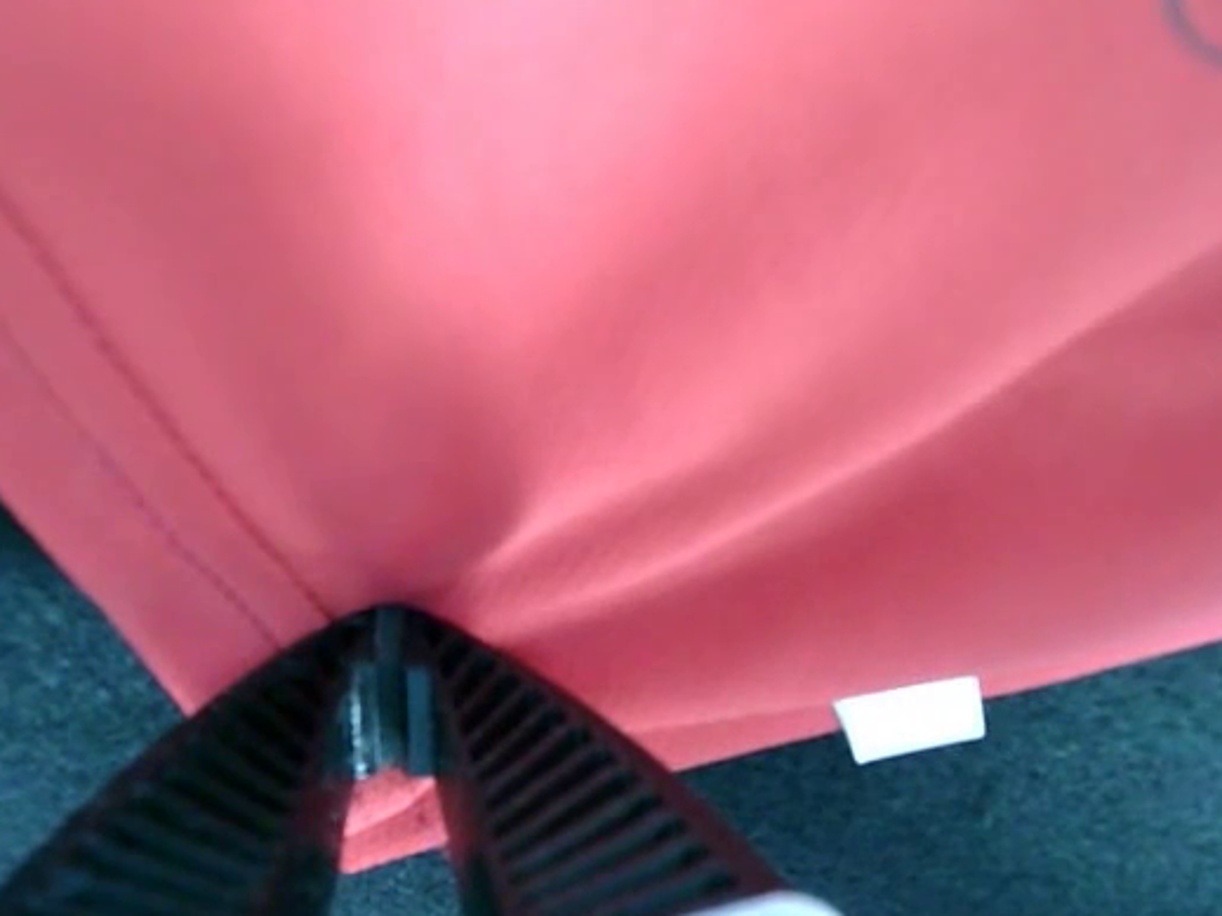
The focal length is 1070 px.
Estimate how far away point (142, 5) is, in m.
0.100
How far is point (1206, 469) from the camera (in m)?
0.114
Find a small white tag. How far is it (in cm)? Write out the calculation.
Position in the image: (914, 719)
Edges: (847, 732), (980, 703)
Apparent size = √((980 − 847)² + (732 − 703)²) = 136 px
Real size ≈ 1.7 cm
Depth = focal length × real size ÷ apparent size = 1070 × 1.7 ÷ 136 = 13.4 cm
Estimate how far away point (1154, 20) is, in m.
0.094
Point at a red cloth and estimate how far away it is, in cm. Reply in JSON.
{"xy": [752, 321], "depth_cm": 11.3}
